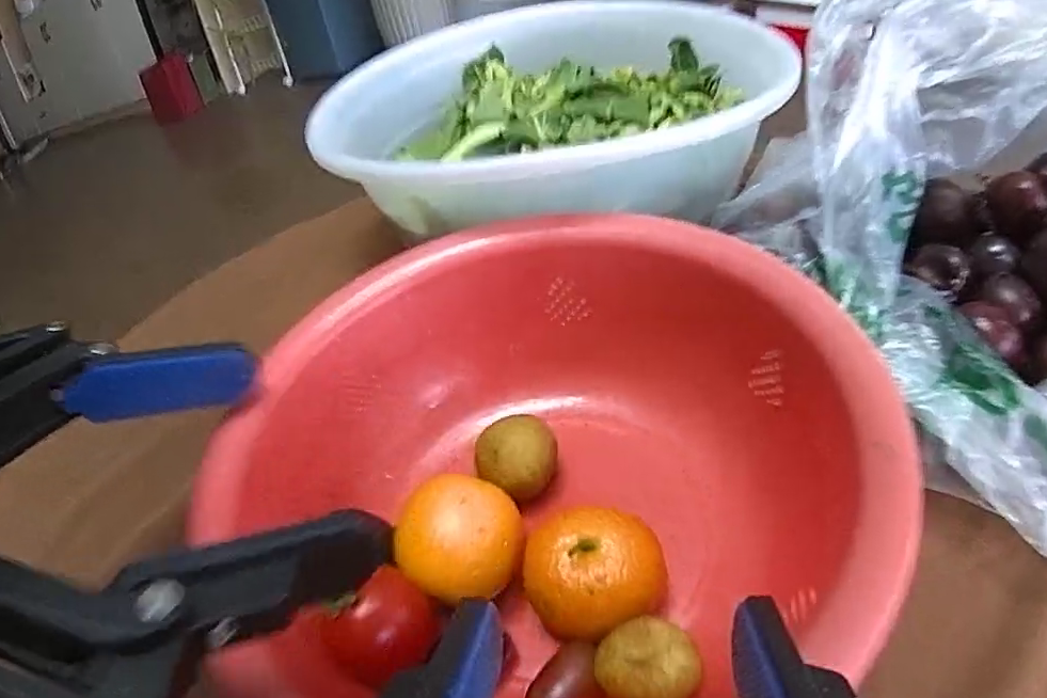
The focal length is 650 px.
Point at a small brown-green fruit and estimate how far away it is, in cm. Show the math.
Location: (647, 664)
Endpoints: (602, 690), (695, 643)
Span in pixels = sqrt((695 - 602)^2 + (690 - 643)^2) = 104 px
Real span ≈ 2.6 cm
Distance from the camera = focal length * real span / span in pixels = 650 * 2.6 / 104 = 16.2 cm
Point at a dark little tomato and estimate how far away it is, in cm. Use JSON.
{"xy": [565, 685], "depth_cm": 16.2}
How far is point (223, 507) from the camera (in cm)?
15.8
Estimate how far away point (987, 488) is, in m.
0.17
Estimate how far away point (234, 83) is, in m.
2.16
